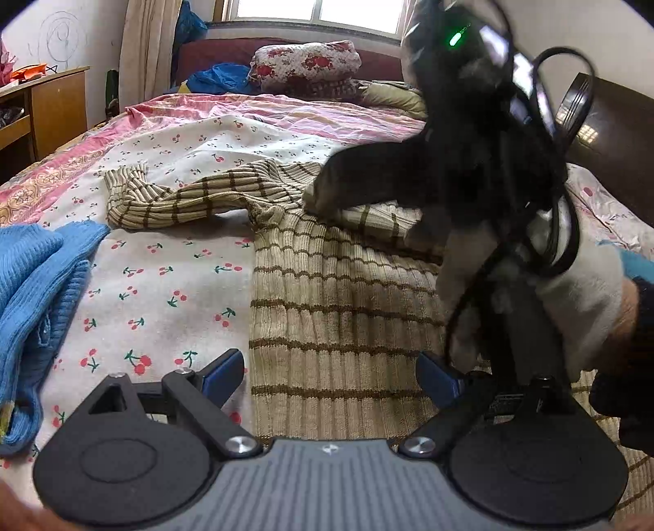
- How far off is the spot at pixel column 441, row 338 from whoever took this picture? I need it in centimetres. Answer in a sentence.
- The spot at pixel column 441, row 338 sits 18.5 cm from the camera.
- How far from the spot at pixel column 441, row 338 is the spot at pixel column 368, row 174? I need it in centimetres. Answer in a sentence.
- A string stretched from the spot at pixel column 368, row 174 to the spot at pixel column 441, row 338 would measure 11.2 cm.
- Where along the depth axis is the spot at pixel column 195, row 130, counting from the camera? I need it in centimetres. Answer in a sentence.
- The z-distance from the camera to the spot at pixel column 195, row 130 is 42.4 cm.
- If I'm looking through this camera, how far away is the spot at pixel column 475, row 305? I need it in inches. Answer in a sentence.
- The estimated depth of the spot at pixel column 475, row 305 from the camera is 5.0 in.
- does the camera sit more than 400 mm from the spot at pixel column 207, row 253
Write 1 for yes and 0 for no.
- 0
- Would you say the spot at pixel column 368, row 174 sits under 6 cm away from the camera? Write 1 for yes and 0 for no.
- 0
